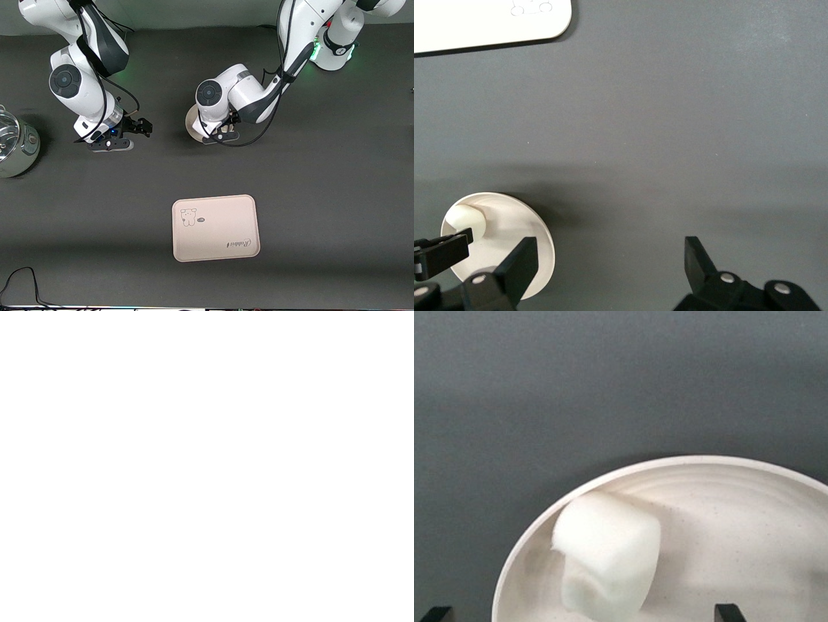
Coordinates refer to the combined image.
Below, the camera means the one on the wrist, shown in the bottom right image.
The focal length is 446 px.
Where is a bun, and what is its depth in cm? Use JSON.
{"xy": [604, 559], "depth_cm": 18.8}
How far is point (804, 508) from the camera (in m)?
0.20
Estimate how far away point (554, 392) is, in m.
0.20
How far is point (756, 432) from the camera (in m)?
0.20
